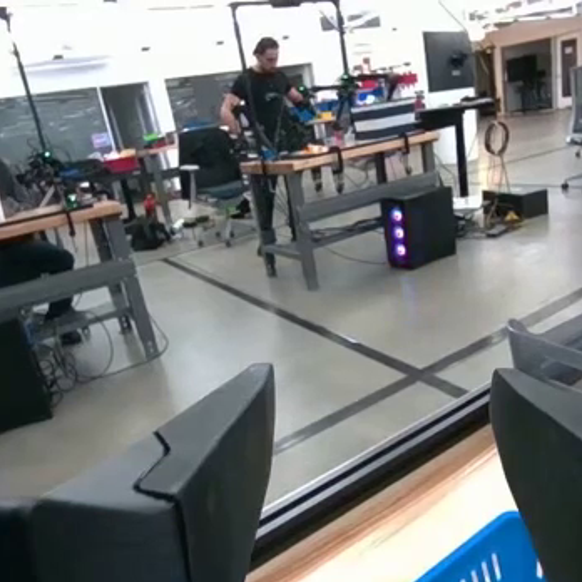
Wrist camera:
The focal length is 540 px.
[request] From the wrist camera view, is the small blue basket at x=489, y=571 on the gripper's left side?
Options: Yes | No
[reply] No
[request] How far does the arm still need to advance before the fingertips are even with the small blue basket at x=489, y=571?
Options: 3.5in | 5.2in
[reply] 3.5in
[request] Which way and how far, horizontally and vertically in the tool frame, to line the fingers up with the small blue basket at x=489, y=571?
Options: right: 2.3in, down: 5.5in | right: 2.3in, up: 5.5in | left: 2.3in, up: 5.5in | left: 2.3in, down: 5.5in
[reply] right: 2.3in, down: 5.5in
